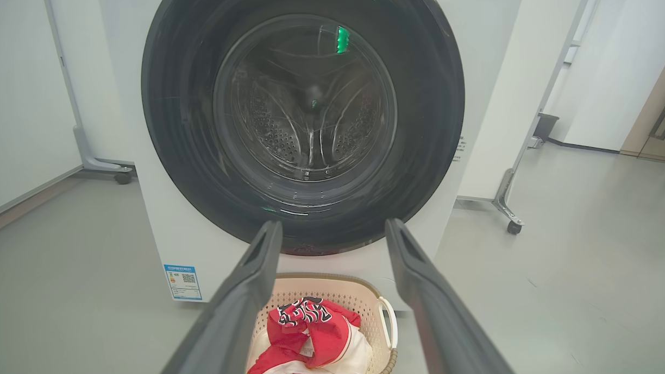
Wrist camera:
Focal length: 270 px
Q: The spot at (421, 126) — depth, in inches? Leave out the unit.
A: 16
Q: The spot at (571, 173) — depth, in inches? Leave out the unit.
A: 72
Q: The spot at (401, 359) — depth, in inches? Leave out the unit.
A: 22
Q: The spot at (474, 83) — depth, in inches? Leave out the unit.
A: 16
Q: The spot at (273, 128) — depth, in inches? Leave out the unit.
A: 19
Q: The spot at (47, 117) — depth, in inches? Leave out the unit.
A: 35
